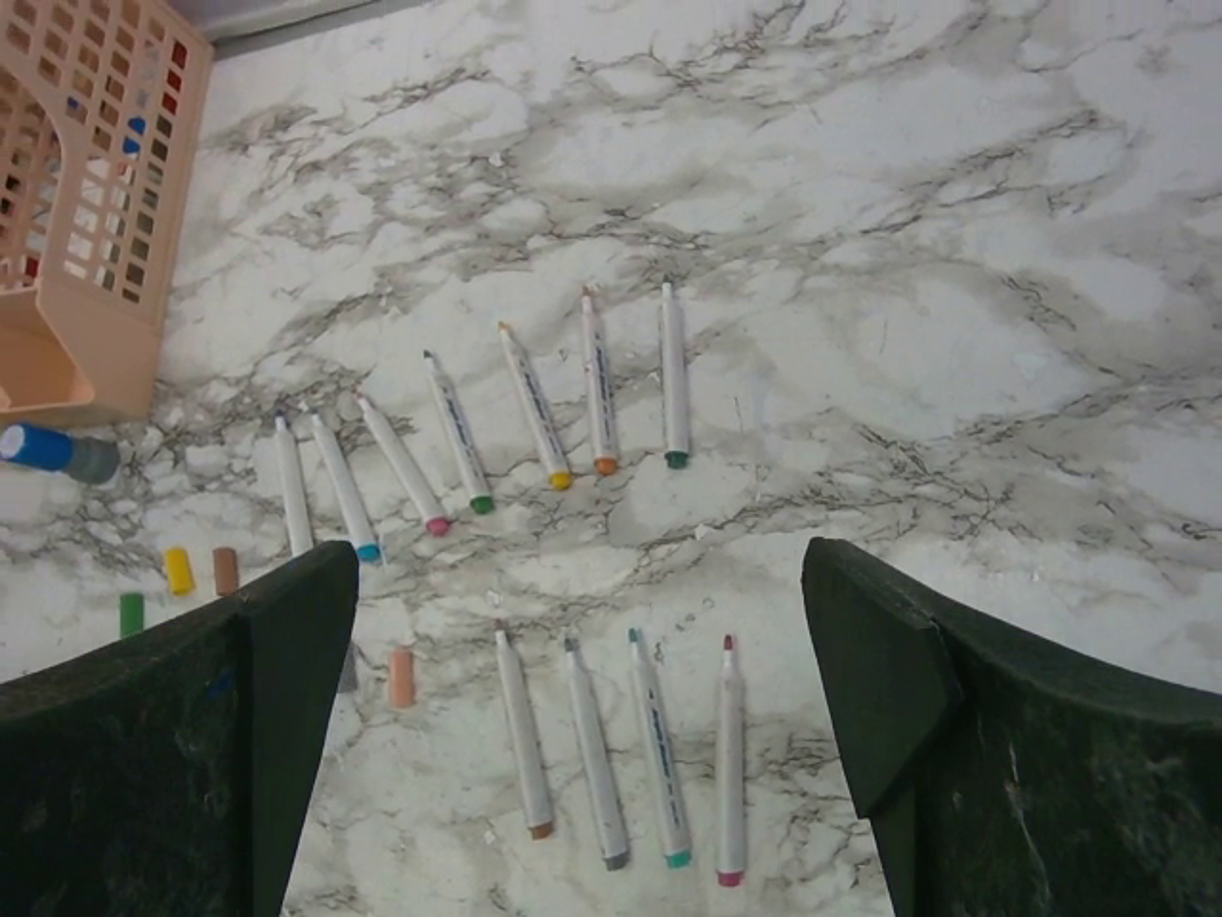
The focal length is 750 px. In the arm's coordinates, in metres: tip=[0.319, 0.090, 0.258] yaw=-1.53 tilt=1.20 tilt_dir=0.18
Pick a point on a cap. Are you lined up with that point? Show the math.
Cap: pixel (180, 577)
Going straight down, the gripper lands at: (757, 632)
Error right in the image: about -0.371 m
Error up in the image: about 0.045 m
Image right, in the arm's axes = (cos(yaw), sin(yaw)) = (cos(-1.53), sin(-1.53)) = (0.041, -0.999)
Image up, in the arm's axes = (-sin(yaw), cos(yaw)) = (0.999, 0.041)
Move = error right * image right + error up * image up = -0.371 * (0.041, -0.999) + 0.045 * (0.999, 0.041) = (0.030, 0.372) m
Target = tip + move = (0.319, 0.090) + (0.030, 0.372) = (0.349, 0.462) m
Length of the move = sqrt(0.030^2 + 0.372^2) = 0.373 m
Lined up (within 0.02 m)? 0.373 >= 0.02, so no
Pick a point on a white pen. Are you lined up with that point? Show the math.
White pen: pixel (613, 835)
Going straight down, the gripper lands at: (757, 632)
Error right in the image: about -0.075 m
Error up in the image: about -0.095 m
Image right, in the arm's axes = (cos(yaw), sin(yaw)) = (cos(-1.53), sin(-1.53)) = (0.041, -0.999)
Image up, in the arm's axes = (-sin(yaw), cos(yaw)) = (0.999, 0.041)
Move = error right * image right + error up * image up = -0.075 * (0.041, -0.999) + (-0.095) * (0.999, 0.041) = (-0.098, 0.071) m
Target = tip + move = (0.319, 0.090) + (-0.098, 0.071) = (0.221, 0.161) m
Length of the move = sqrt((-0.098)^2 + 0.071^2) = 0.121 m
Lined up (within 0.02 m)? 0.121 >= 0.02, so no
